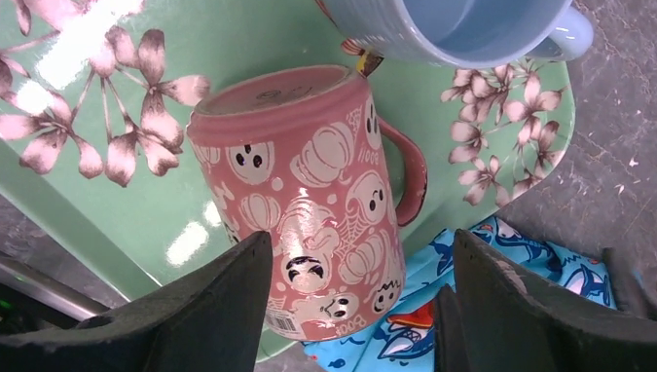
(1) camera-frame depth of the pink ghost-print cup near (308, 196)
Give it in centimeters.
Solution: Close to 17.2 centimeters.
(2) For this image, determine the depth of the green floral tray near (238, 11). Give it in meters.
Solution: Estimated at 0.218 meters.
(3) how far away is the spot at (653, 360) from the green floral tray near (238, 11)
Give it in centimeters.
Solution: Around 22.1 centimeters, point to point.
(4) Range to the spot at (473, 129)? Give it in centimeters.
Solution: Roughly 28.0 centimeters from the viewpoint.
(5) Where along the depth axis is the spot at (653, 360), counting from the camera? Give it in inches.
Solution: The depth is 1.7 inches.
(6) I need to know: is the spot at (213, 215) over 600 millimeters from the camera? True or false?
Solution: false
